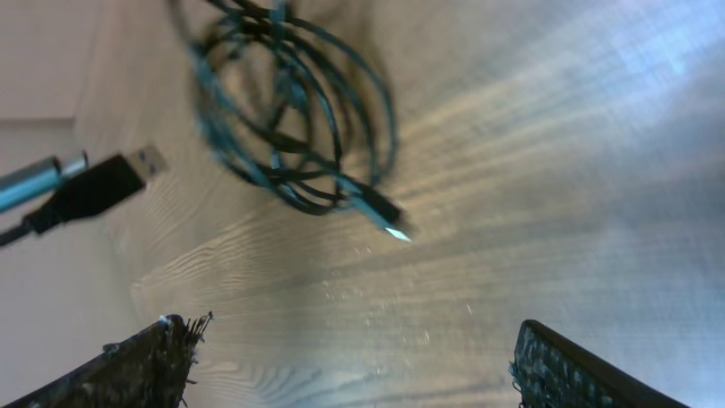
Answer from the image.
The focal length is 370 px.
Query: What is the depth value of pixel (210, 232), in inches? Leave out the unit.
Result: 17.5
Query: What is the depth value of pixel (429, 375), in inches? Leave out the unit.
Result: 9.9
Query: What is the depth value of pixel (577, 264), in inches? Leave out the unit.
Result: 6.8
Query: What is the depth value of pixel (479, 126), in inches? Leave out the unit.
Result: 7.5
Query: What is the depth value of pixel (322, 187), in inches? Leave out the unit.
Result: 11.2
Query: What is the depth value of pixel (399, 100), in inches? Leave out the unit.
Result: 8.6
